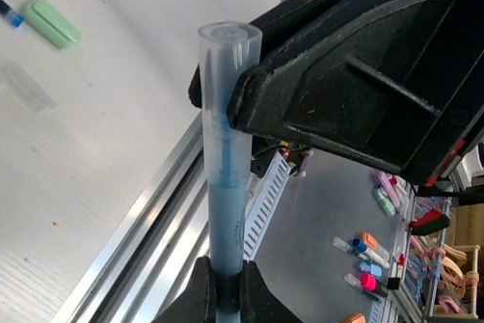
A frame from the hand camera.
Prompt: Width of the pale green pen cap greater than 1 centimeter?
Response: Yep

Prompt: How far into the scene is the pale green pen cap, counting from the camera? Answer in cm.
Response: The depth is 30.9 centimeters.

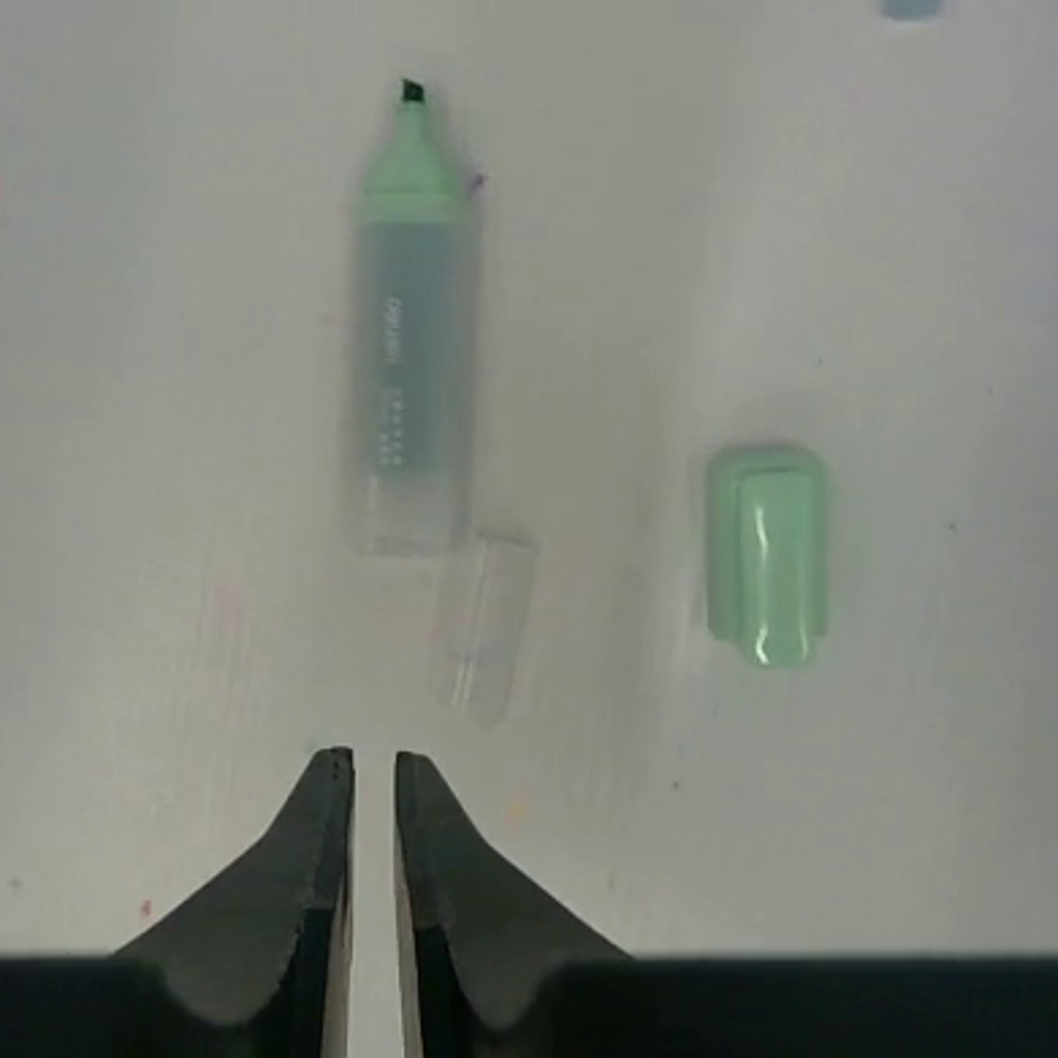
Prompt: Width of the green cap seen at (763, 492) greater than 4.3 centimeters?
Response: Nope

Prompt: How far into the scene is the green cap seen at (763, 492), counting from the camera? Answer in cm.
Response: The depth is 22.0 centimeters.

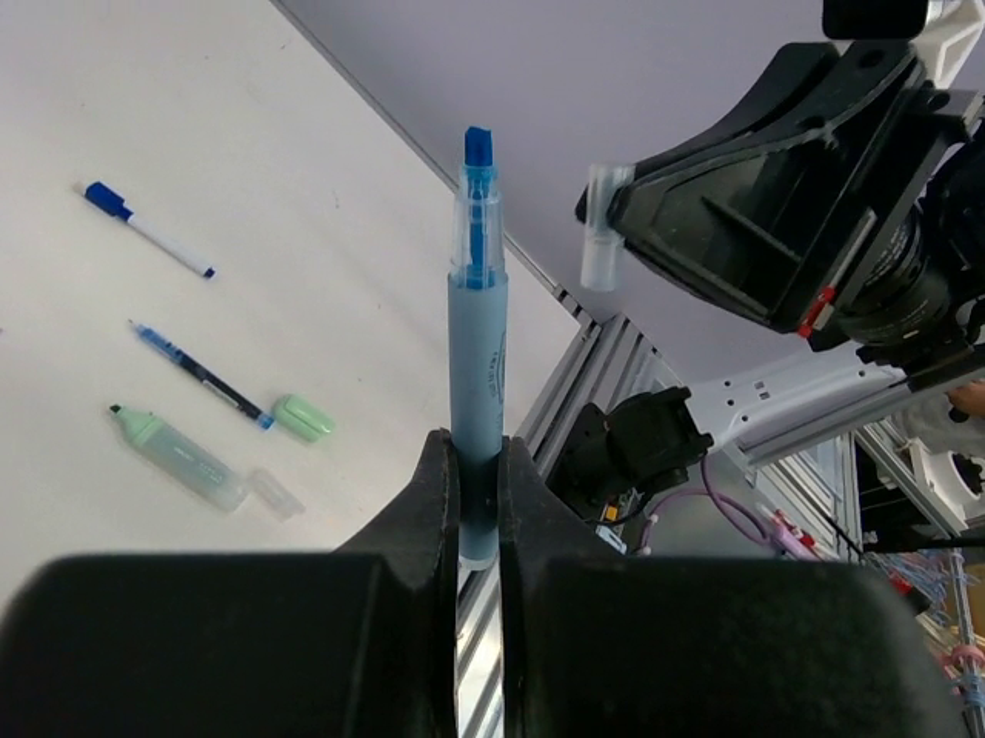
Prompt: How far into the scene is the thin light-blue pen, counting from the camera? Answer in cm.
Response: The depth is 10.4 centimeters.

